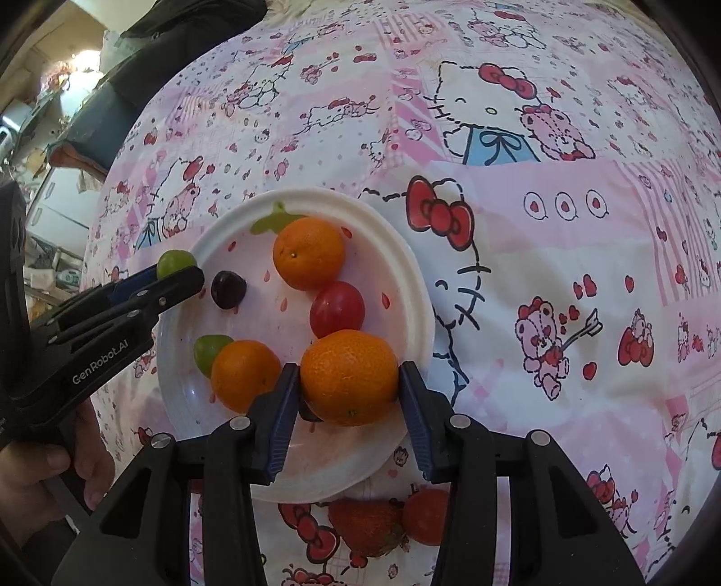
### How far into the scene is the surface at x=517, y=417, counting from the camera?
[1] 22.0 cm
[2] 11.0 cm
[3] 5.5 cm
2

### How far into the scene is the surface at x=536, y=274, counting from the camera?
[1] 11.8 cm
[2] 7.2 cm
1

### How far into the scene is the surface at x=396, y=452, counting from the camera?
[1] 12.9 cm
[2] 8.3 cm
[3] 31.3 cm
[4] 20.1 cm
1

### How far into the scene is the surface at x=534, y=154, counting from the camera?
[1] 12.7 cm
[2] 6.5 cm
1

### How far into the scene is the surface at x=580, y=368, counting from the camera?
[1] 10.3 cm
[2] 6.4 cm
1

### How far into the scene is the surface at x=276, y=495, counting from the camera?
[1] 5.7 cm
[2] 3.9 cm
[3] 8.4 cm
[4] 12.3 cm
4

